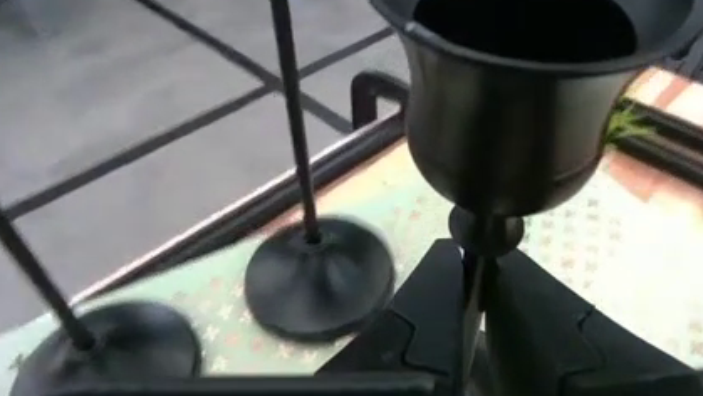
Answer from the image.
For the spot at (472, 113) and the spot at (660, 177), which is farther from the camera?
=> the spot at (660, 177)
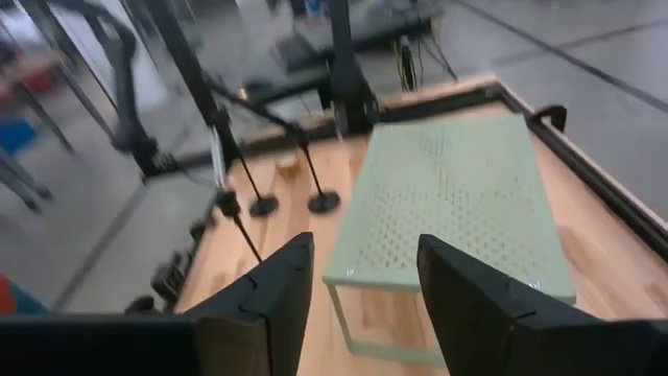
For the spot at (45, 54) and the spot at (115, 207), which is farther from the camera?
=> the spot at (45, 54)
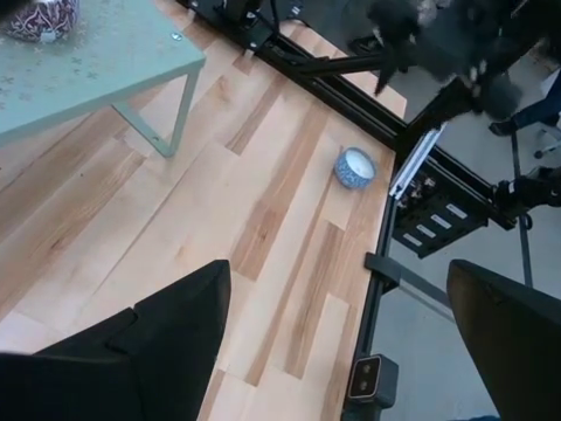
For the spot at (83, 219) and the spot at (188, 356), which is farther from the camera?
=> the spot at (83, 219)
